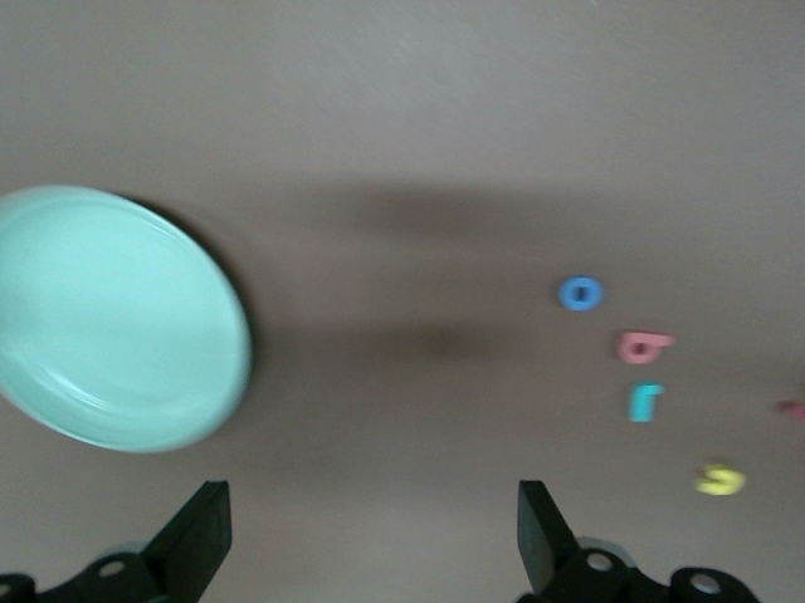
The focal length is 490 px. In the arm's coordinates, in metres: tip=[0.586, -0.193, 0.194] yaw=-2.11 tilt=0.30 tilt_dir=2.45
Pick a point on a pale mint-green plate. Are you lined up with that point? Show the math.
Pale mint-green plate: pixel (127, 348)
Spot straight below the gripper: (403, 289)
Gap right in the picture: about -0.213 m
Gap up in the picture: about -0.046 m
Picture right, in the arm's axes = (cos(yaw), sin(yaw)) = (cos(-2.11), sin(-2.11)) = (-0.513, -0.858)
Picture up, in the arm's axes = (-sin(yaw), cos(yaw)) = (0.858, -0.513)
Move = gap right * picture right + gap up * picture up = -0.213 * (-0.513, -0.858) + (-0.046) * (0.858, -0.513) = (0.070, 0.206) m
Goal = tip + move = (0.586, -0.193) + (0.070, 0.206) = (0.656, 0.013) m
Distance to move = sqrt(0.070^2 + 0.206^2) = 0.218 m
Lined up (within 0.02 m)? 0.218 >= 0.02, so no
